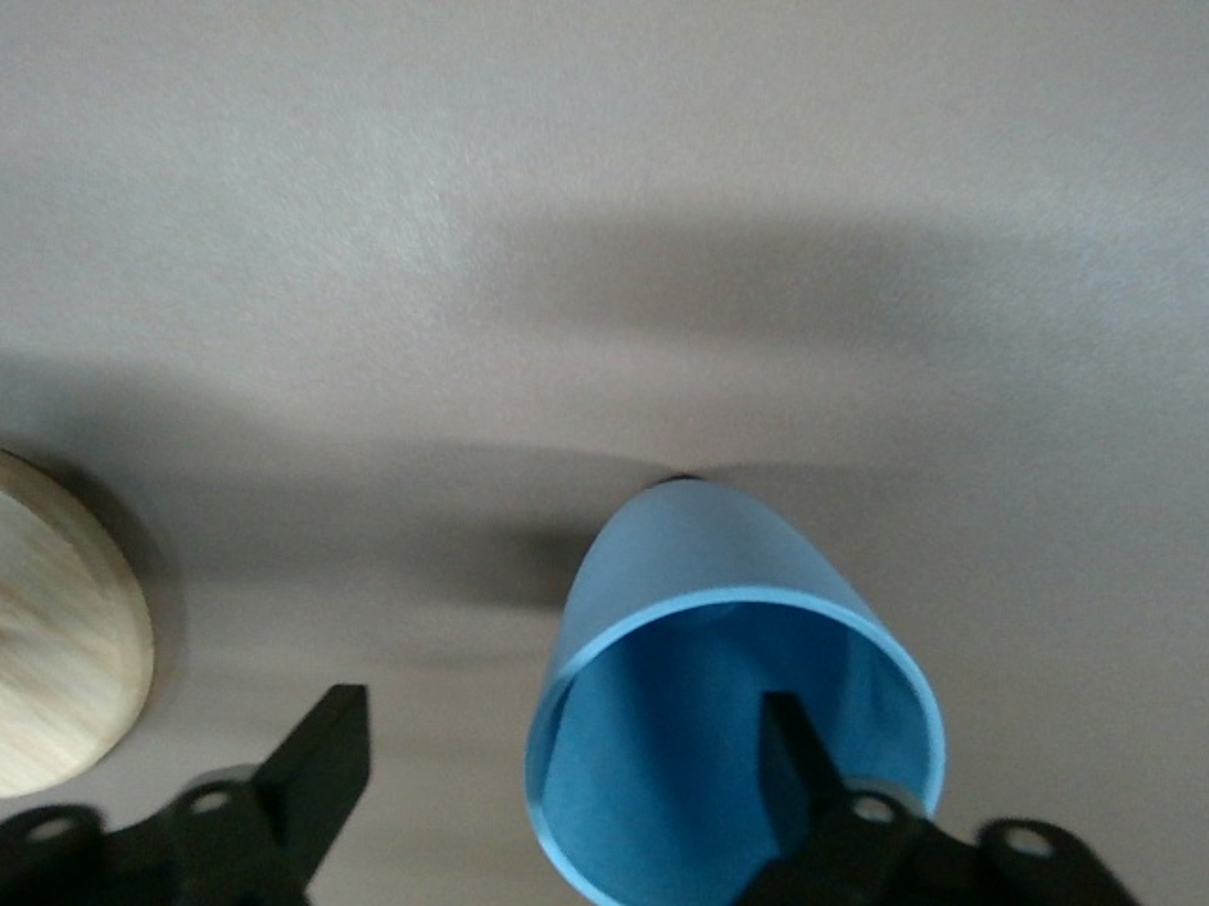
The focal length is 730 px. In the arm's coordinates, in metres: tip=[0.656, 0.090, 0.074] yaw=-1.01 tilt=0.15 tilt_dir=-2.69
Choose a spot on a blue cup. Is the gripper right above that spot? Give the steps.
Blue cup: at (618, 755)
Going straight down, the gripper lands at: (564, 737)
Gap right in the image ≈ 0.011 m
Gap up in the image ≈ -0.014 m
Image right, in the arm's axes = (cos(yaw), sin(yaw)) = (cos(-1.01), sin(-1.01)) = (0.532, -0.847)
Image up, in the arm's axes = (-sin(yaw), cos(yaw)) = (0.847, 0.532)
Move = gap right * image right + gap up * image up = 0.011 * (0.532, -0.847) + (-0.014) * (0.847, 0.532) = (-0.006, -0.017) m
Goal = tip + move = (0.656, 0.090) + (-0.006, -0.017) = (0.650, 0.073) m
Length of the move = sqrt((-0.006)^2 + (-0.017)^2) = 0.018 m
Lined up (within 0.02 m)? 0.018 < 0.02, so yes
